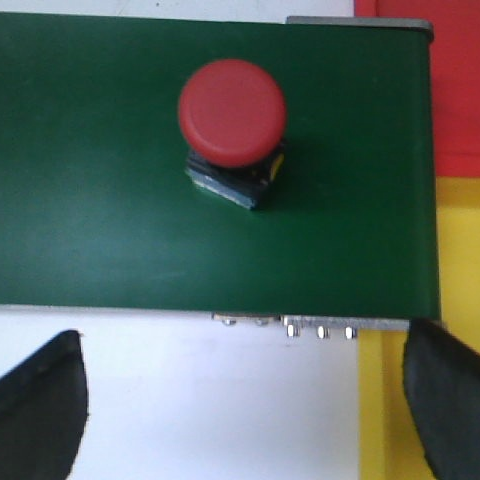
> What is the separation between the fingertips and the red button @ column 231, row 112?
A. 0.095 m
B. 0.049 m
A. 0.095 m
